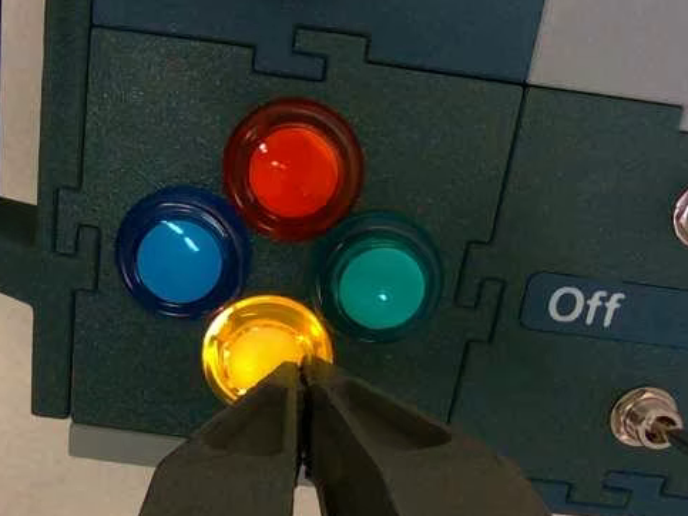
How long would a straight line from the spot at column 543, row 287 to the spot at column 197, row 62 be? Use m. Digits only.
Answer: 0.098
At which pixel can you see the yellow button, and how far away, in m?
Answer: column 261, row 342, 0.143 metres
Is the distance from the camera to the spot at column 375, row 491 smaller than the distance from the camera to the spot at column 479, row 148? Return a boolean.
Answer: True
